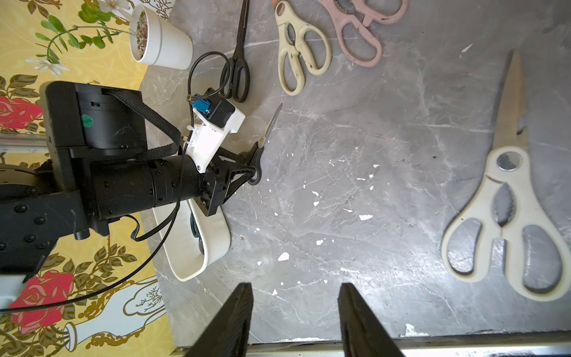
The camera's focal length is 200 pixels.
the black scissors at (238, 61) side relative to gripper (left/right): left
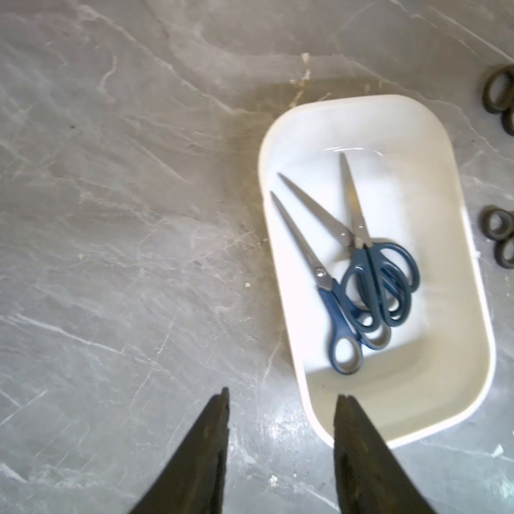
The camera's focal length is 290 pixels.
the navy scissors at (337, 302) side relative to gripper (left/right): right
